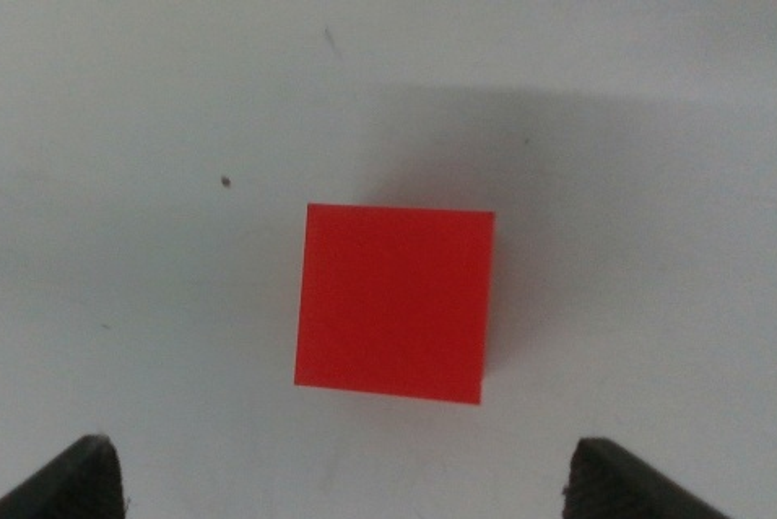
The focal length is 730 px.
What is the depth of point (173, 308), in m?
0.259
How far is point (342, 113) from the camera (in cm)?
24.6
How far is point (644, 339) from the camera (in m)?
0.230
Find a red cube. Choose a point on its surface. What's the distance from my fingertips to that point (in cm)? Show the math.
Where the fingertips would meet: pixel (345, 487), depth ≈ 11.9 cm
Red cube: pixel (395, 259), depth ≈ 19.8 cm
Forward = object depth - fingertip depth = 19.8 - 11.9 = 7.9 cm
Right of the fingertips ≈ 1.8 cm
Down from the fingertips ≈ -4.0 cm
Total distance = √(forward² + right² + down²) = √(7.9² + 1.8² + (-4.0)²) = 9.0 cm
